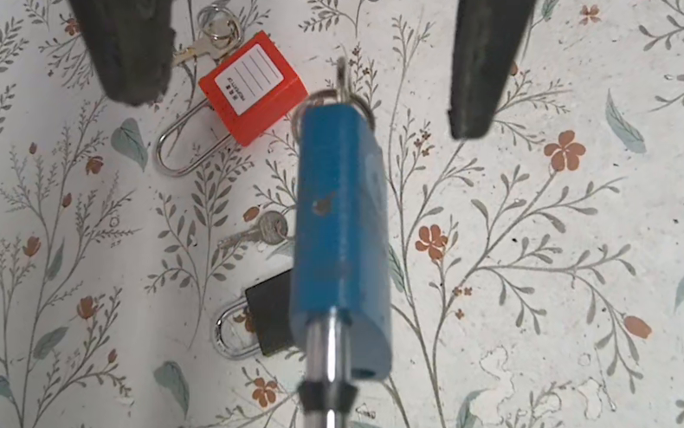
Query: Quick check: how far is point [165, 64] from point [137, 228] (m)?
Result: ~0.236 meters
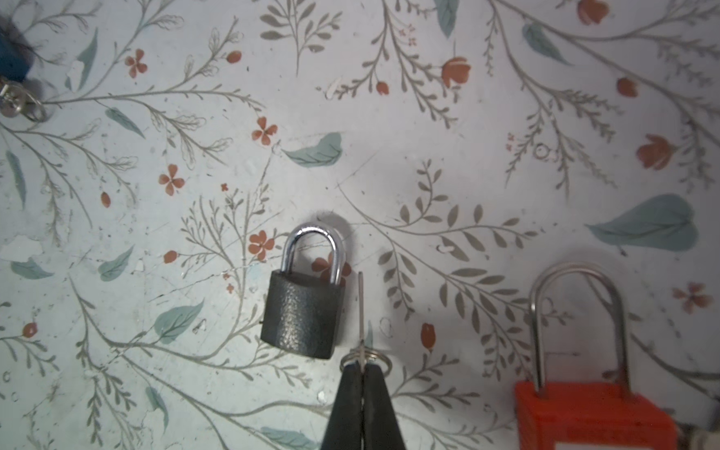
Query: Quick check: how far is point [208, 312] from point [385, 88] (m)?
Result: ~0.128 meters
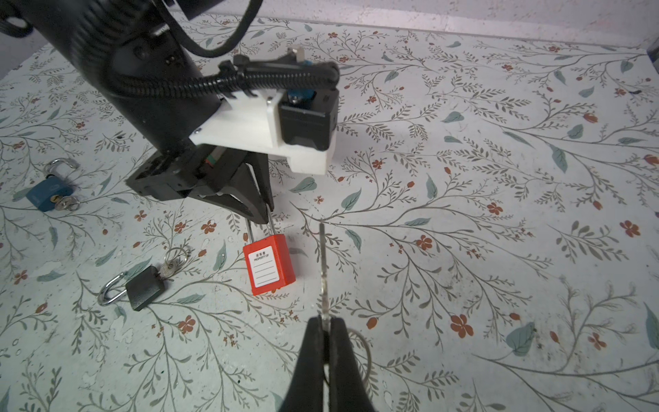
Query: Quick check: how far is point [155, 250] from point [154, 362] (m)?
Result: ~0.107 meters
